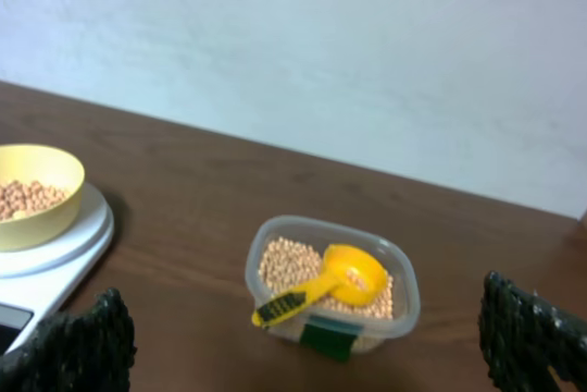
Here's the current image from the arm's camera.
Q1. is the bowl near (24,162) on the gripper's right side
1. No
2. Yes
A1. 1

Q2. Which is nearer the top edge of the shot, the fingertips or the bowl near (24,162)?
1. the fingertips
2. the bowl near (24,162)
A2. 2

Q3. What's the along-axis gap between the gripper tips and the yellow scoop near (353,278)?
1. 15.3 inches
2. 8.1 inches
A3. 2

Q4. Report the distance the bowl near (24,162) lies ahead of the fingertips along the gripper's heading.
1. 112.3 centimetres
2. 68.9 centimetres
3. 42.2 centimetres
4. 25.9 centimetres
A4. 4

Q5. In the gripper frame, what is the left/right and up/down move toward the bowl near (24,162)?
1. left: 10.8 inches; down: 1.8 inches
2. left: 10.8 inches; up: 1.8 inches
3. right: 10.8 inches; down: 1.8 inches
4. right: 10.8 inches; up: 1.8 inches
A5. 1

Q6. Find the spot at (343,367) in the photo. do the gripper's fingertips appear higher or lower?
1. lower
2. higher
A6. 2

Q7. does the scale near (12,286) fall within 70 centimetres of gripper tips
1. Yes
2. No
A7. 1

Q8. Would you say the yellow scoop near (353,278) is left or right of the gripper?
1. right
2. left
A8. 1

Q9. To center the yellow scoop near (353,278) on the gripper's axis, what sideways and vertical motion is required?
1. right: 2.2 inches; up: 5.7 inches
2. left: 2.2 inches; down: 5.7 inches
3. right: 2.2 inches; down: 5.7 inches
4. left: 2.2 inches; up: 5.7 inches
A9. 3

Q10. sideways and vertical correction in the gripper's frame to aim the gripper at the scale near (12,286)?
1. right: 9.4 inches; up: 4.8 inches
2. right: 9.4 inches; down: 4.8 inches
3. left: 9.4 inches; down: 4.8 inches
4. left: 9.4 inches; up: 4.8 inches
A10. 3

